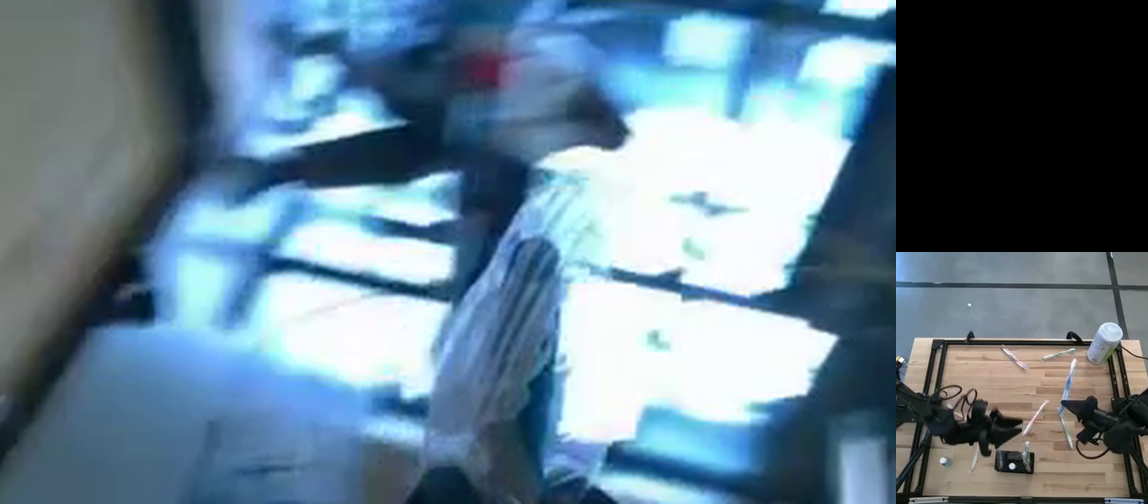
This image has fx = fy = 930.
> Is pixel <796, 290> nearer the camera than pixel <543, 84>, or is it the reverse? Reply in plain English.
Between pixel <796, 290> and pixel <543, 84>, the lens is nearest to pixel <543, 84>.
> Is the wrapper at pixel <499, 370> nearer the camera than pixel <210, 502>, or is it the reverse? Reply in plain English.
Between the wrapper at pixel <499, 370> and pixel <210, 502>, the lens is nearest to the wrapper at pixel <499, 370>.
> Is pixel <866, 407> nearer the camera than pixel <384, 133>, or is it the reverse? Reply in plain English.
Between pixel <866, 407> and pixel <384, 133>, the lens is nearest to pixel <384, 133>.
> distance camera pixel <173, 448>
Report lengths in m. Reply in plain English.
The picture puts pixel <173, 448> at a depth of 3.10m.
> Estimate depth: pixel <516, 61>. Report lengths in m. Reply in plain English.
The distance between the lens and pixel <516, 61> is 3.17m.
